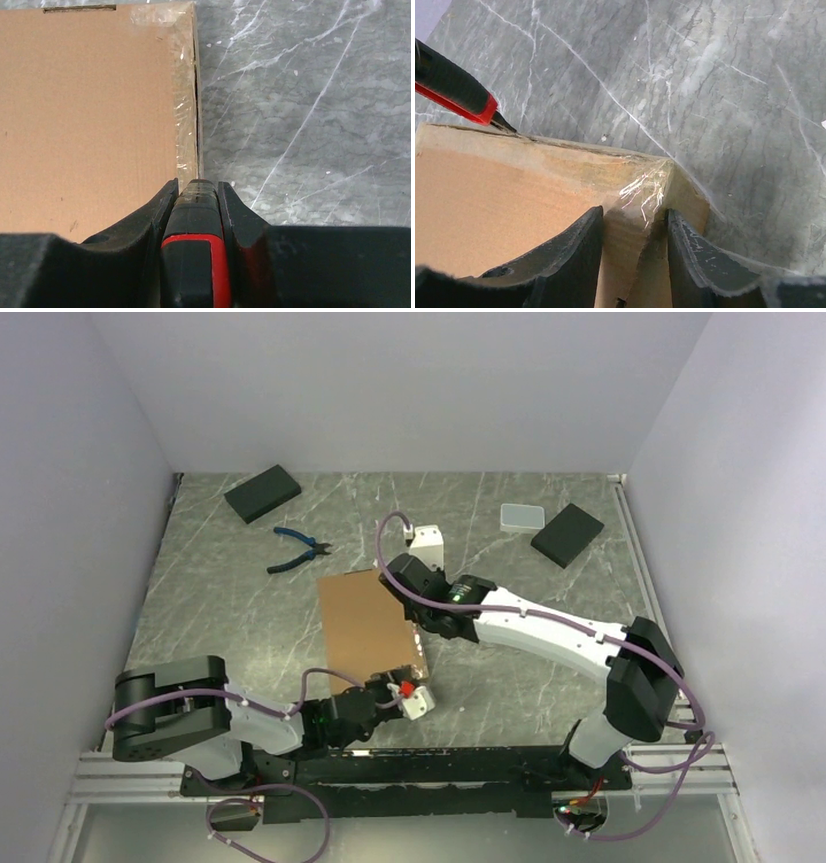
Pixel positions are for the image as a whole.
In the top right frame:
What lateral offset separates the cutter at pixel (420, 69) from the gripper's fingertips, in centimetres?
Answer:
9.4 cm left
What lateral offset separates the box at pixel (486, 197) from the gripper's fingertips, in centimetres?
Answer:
9.8 cm left
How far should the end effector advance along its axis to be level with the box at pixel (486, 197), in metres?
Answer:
0.034 m
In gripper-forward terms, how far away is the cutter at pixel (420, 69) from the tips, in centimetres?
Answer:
4.0 cm
